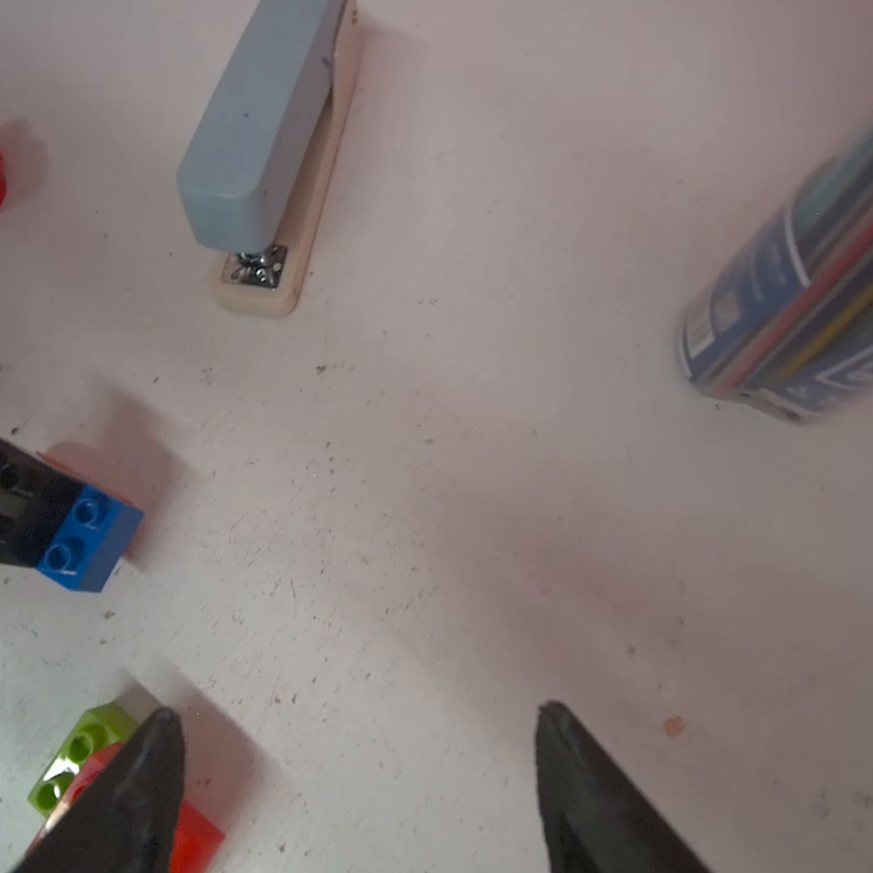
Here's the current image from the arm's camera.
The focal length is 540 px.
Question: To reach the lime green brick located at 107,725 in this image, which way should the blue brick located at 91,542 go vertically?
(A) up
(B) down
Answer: (B) down

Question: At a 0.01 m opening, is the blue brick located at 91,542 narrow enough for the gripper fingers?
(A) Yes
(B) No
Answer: (B) No

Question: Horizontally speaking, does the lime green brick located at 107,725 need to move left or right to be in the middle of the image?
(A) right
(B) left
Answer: (A) right

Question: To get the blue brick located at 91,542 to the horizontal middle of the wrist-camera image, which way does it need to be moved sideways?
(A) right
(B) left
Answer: (A) right

